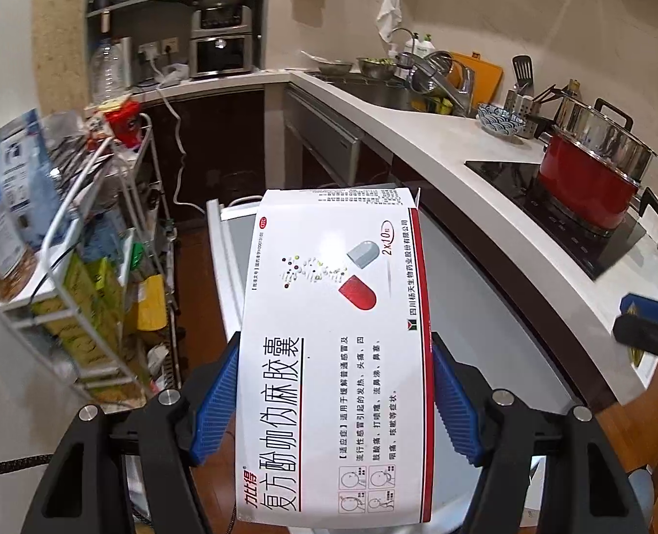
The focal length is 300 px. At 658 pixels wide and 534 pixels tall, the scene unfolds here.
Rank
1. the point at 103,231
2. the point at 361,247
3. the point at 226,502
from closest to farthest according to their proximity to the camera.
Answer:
the point at 361,247 → the point at 103,231 → the point at 226,502

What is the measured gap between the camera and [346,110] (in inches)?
27.46

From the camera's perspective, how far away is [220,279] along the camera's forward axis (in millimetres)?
373

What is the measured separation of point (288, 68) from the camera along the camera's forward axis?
1.094 m

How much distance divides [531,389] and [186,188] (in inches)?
59.28

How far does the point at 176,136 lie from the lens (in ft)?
3.621

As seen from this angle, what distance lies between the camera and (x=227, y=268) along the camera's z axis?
390 mm

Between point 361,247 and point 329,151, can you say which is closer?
point 361,247

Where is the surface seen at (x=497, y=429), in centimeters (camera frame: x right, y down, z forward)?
(4.4, 4.3, 6.1)

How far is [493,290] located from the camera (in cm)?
41.5

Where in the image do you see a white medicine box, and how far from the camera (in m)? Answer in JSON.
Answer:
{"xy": [333, 353], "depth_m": 0.099}

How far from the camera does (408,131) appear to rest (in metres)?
0.551

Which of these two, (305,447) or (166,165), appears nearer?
(305,447)

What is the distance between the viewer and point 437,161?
17.56 inches

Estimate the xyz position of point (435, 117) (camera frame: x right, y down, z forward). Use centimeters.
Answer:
(27.7, -39.4, 68.2)

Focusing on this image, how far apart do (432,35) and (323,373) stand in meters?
1.507

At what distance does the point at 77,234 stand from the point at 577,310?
774 mm

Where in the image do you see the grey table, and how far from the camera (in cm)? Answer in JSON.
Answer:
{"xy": [479, 309], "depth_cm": 38.9}

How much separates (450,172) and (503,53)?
0.827m

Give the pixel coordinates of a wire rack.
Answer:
(89, 280)
